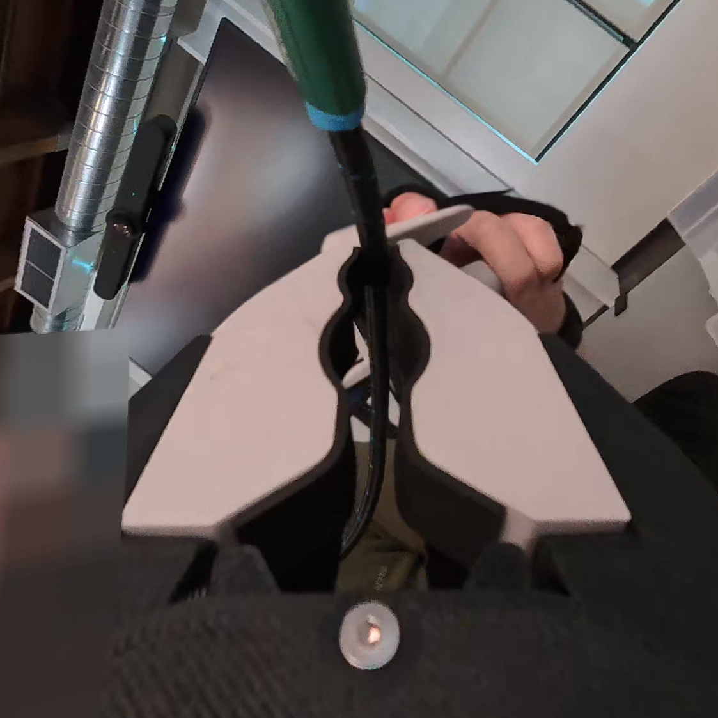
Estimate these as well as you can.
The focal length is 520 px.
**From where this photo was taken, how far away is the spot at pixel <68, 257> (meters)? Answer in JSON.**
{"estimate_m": 3.30}

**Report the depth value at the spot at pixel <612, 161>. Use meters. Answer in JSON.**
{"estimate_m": 2.48}

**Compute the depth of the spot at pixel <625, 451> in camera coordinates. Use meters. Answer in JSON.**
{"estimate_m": 0.07}

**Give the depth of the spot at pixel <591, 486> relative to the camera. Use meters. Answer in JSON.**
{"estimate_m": 0.07}

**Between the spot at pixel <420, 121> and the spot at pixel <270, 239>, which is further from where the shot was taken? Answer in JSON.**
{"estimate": "spot at pixel <420, 121>"}

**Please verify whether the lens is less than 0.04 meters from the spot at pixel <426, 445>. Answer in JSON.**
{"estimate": false}

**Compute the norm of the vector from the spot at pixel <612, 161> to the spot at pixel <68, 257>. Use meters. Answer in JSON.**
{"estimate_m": 3.29}

